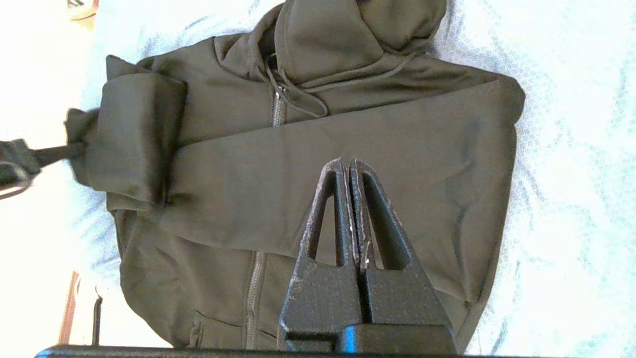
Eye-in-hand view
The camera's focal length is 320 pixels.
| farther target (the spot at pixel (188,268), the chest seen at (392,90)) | The spot at pixel (188,268). |
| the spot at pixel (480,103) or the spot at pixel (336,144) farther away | The spot at pixel (336,144). |
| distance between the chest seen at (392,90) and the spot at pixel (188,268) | 38.2 centimetres. |
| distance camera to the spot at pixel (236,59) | 42.9 centimetres. |
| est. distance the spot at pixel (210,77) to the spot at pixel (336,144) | 21.8 centimetres. |
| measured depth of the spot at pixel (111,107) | 47.9 centimetres. |
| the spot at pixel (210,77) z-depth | 46.3 centimetres. |
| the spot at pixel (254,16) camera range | 48.5 centimetres. |
